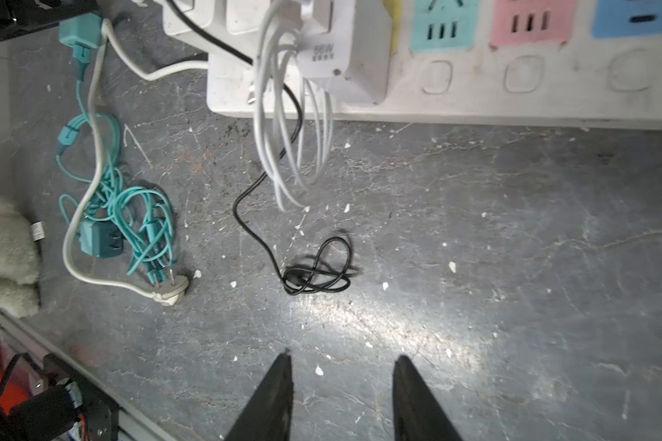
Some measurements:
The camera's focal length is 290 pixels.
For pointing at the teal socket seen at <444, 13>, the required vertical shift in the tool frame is up.
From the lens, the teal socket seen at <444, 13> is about 6.2 in away.
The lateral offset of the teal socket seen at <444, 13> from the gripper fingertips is 2.1 in to the right.
